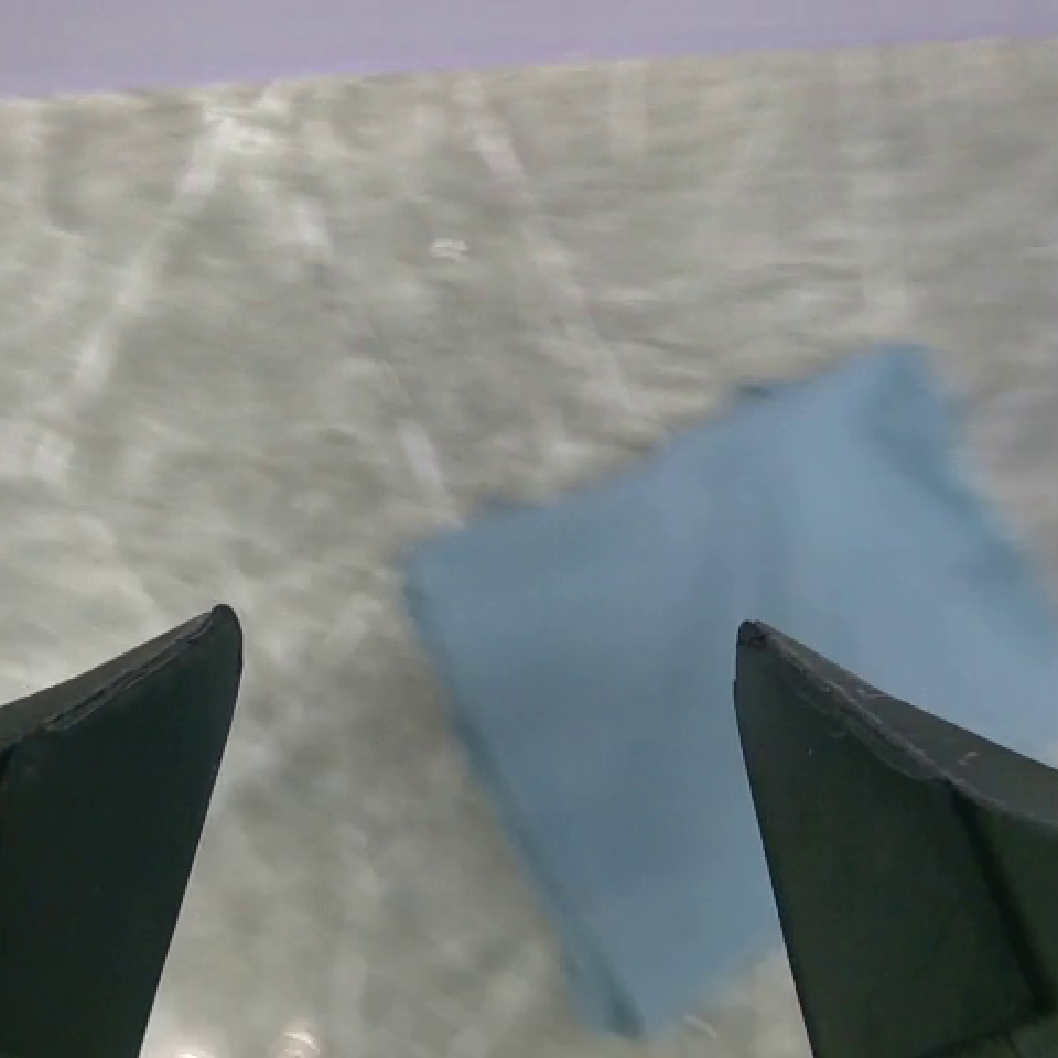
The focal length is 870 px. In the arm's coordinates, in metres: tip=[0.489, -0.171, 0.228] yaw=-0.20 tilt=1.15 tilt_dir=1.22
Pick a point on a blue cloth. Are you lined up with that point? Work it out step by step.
Blue cloth: at (814, 512)
Spot straight below the gripper: (343, 698)
Gap right in the image ≈ 0.221 m
Gap up in the image ≈ 0.096 m
Image right, in the arm's axes = (cos(yaw), sin(yaw)) = (cos(-0.20), sin(-0.20)) = (0.980, -0.199)
Image up, in the arm's axes = (-sin(yaw), cos(yaw)) = (0.199, 0.980)
Move = gap right × image right + gap up × image up = 0.221 × (0.980, -0.199) + 0.096 × (0.199, 0.980) = (0.236, 0.050) m
Goal = tip + move = (0.489, -0.171) + (0.236, 0.050) = (0.725, -0.121) m
Length of the move = √(0.236² + 0.050²) = 0.241 m
Lined up (within 0.02 m)? 0.241 ≥ 0.02, so no
